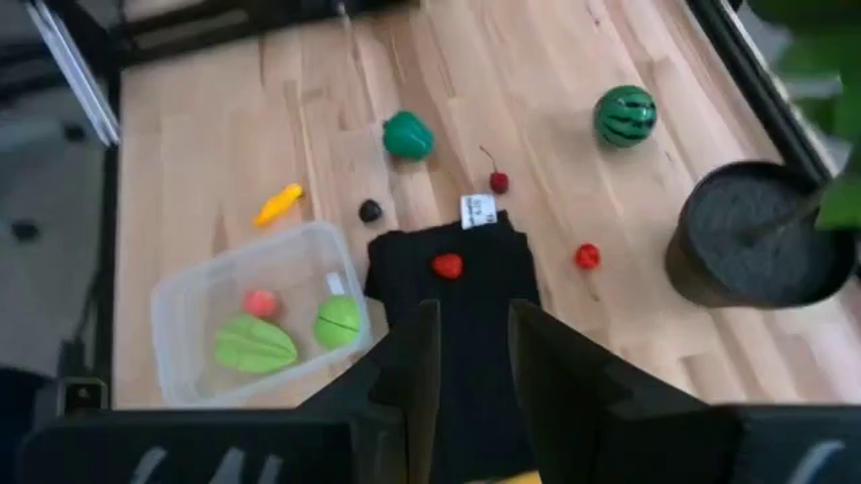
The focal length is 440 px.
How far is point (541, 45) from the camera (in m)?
0.54
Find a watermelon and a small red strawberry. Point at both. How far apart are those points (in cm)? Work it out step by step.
Watermelon: pixel (626, 112), depth ~ 42.8 cm
Small red strawberry: pixel (447, 264), depth ~ 42.3 cm
Offset in the image plane ~ 23.1 cm
Depth offset = 42.8 - 42.3 = 0.5 cm
Total distance = sqrt(offset in the image plane**2 + depth offset**2) = sqrt(23.1**2 + 0.5**2) = 23.1 cm
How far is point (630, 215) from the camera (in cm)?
44.8
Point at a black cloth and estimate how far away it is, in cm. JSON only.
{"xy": [482, 451], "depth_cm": 37.3}
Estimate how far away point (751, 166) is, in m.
0.36
